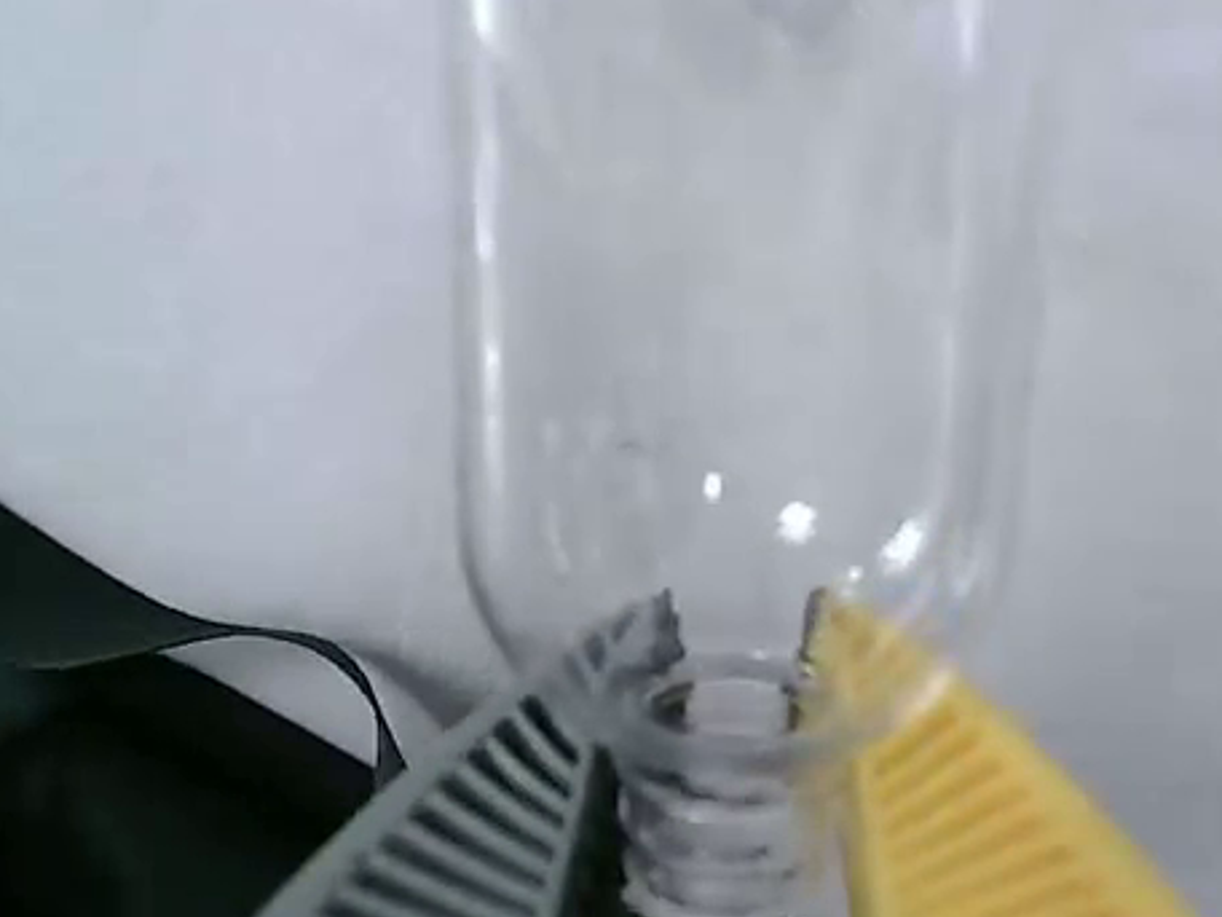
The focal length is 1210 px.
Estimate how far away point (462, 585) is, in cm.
28.2
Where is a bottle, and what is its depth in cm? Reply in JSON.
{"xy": [754, 41], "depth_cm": 19.9}
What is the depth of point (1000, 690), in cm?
25.1
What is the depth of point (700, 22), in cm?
20.0
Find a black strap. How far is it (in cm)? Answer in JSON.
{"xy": [17, 599], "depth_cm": 27.6}
